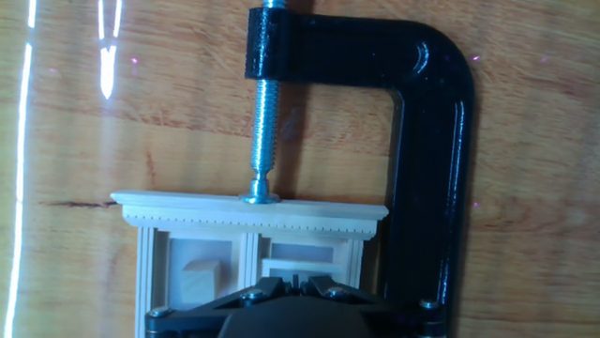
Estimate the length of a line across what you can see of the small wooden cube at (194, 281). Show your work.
True span ≈ 2.2 cm
Edge pixels: (181, 281), (218, 283)
Span in the image = sqrt((218 - 181)^2 + (283 - 281)^2) = 37 px
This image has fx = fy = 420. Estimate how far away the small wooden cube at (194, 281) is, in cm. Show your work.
Distance from the camera = focal length * true span / span in the image = 420 * 2.2 / 37 = 25.0 cm
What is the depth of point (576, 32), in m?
0.255
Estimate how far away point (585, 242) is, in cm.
27.2
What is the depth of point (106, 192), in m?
0.269
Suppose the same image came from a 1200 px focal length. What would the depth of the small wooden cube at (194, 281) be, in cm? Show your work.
Distance from the camera = focal length * true span / span in the image = 1200 * 2.2 / 37 = 71.4 cm
